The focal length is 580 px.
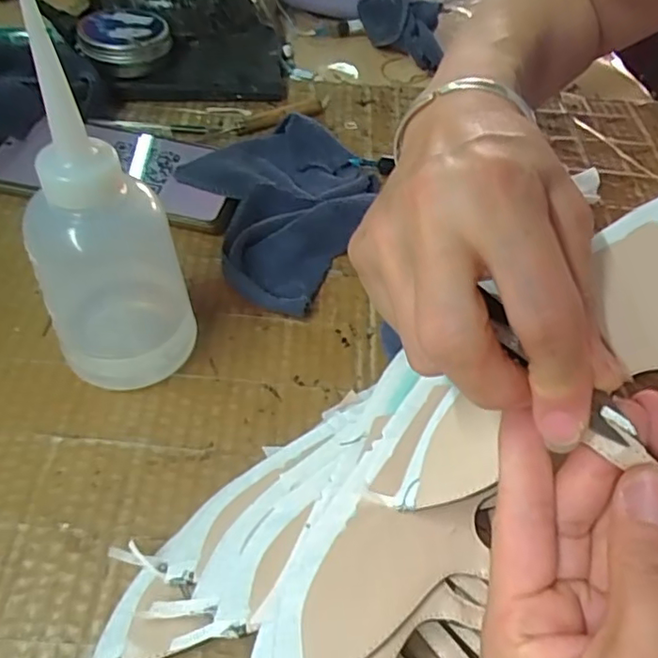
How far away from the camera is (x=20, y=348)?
1.010 ft

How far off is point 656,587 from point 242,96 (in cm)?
42.1

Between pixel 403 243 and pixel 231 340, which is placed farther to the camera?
pixel 231 340

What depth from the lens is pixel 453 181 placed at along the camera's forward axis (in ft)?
0.559

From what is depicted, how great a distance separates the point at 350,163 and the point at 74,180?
0.227m

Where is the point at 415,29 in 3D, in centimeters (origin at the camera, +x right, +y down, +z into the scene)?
(7.8, -26.8, 51.1)

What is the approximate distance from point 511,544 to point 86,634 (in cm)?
16.4

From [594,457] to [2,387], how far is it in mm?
269

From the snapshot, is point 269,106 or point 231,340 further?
point 269,106

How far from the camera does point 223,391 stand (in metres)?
0.300

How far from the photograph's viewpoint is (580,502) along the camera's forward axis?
7.29 inches

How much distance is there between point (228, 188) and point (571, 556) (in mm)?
283

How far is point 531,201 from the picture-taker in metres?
0.165

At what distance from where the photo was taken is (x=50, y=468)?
269 millimetres

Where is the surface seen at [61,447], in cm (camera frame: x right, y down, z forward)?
(-12.3, 5.4, 27.4)

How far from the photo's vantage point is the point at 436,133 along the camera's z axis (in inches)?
7.99

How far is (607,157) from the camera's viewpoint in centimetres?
44.7

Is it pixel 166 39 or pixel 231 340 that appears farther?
pixel 166 39

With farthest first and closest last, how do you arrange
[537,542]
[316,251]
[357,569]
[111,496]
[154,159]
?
[154,159] → [316,251] → [111,496] → [357,569] → [537,542]

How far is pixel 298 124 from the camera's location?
403 mm

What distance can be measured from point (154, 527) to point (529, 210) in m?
0.199

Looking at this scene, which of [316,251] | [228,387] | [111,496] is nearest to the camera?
[111,496]

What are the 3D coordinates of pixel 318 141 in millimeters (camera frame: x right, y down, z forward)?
(-7, -132, 405)
